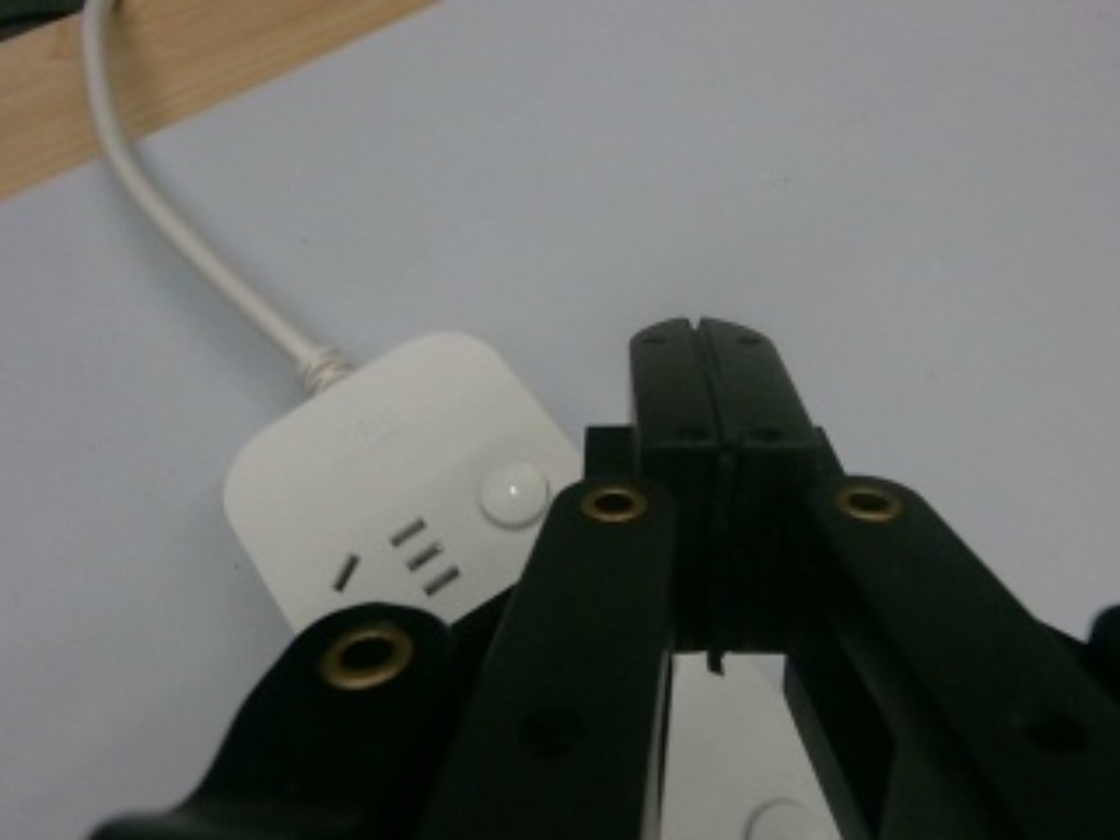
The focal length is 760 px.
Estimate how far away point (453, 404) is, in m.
0.17
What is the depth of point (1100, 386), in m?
0.21
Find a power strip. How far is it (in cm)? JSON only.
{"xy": [390, 488], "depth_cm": 16.1}
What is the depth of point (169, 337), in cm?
21.2
